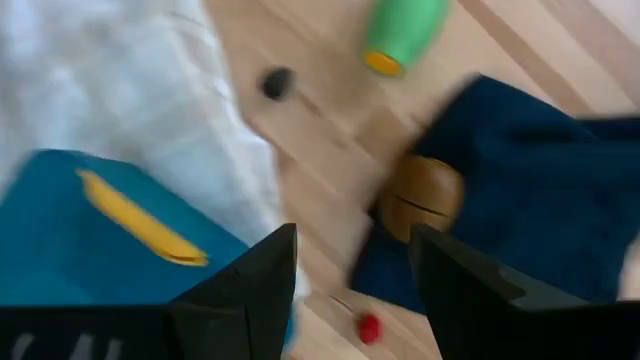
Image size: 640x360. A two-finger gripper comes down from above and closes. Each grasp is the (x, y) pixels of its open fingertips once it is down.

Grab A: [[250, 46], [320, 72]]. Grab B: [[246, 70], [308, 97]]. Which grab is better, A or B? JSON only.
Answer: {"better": "B", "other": "slips"}

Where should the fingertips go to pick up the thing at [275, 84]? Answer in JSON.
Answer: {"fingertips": [[253, 72], [302, 95]]}

